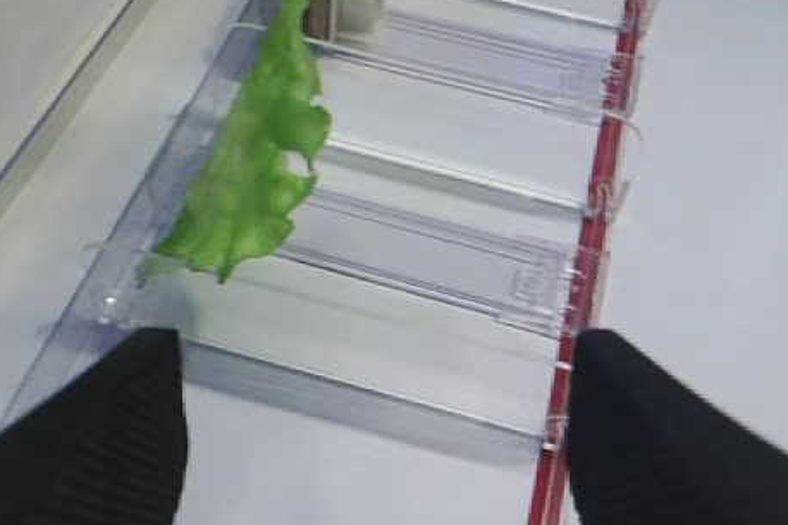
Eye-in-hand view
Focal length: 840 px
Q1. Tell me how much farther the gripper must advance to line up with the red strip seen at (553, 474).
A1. Approx. 5.2 inches.

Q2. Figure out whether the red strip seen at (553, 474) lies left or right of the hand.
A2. Right, I think.

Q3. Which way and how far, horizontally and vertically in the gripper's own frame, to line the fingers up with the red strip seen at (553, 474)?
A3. You'd move 2.3 inches to the right and 4.7 inches down.

